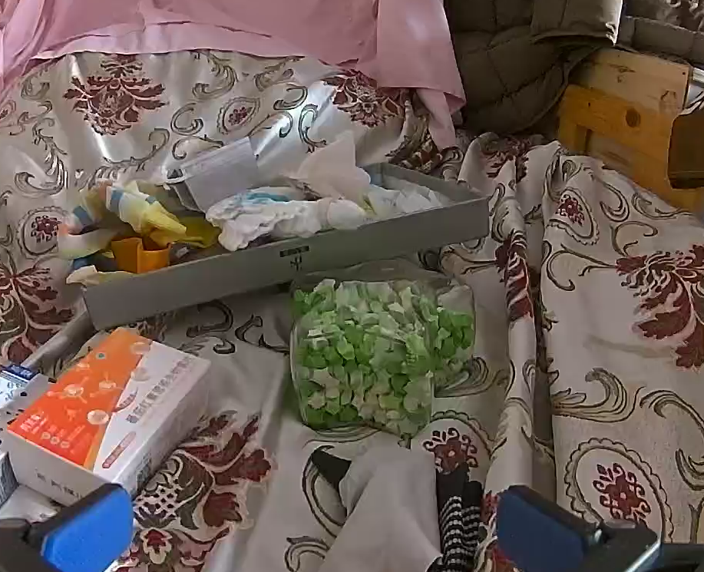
**Say the depth of the black-and-white striped sock near <458, 530>.**
~267 millimeters

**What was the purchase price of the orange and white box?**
The photo cannot tell this.

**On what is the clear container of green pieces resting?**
On the floral fabric.

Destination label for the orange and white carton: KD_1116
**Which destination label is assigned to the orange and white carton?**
KD_1116.

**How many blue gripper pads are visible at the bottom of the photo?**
Two.

